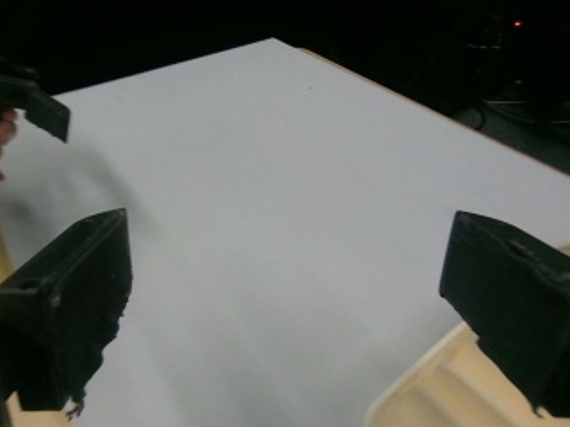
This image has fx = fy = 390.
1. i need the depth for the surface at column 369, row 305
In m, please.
0.296 meters.
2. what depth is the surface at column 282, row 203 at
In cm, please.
37.2 centimeters.
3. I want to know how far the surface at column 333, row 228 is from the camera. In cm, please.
35.3 centimeters.
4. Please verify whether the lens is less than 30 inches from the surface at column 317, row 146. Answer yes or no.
Yes.
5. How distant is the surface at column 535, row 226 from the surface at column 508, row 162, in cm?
10.1 centimeters.
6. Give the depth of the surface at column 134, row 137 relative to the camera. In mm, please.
438 millimeters.
